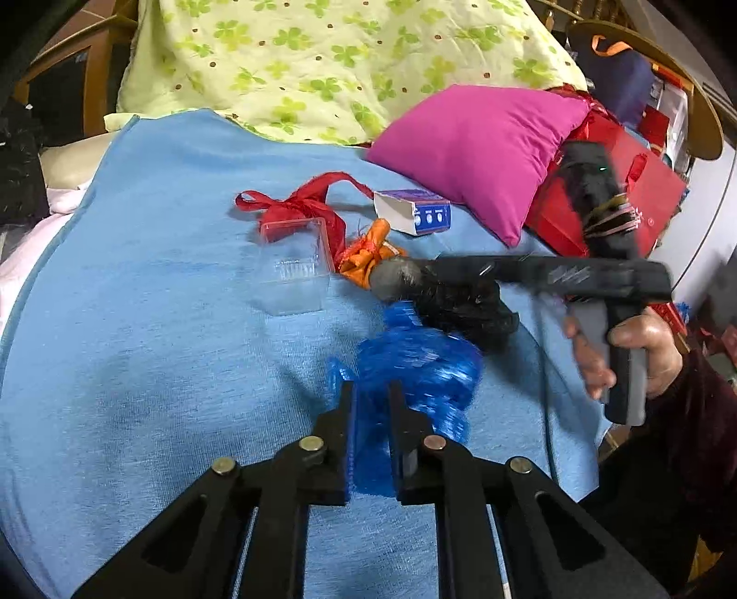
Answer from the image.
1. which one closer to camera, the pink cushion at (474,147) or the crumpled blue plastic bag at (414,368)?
the crumpled blue plastic bag
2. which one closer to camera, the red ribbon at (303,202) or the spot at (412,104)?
the red ribbon at (303,202)
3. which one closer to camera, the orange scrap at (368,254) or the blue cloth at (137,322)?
the blue cloth
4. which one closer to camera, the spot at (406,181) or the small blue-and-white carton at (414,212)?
the small blue-and-white carton at (414,212)
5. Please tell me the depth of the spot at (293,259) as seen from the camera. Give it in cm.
approximately 26.0 cm
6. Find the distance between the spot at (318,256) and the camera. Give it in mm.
approximately 270 mm
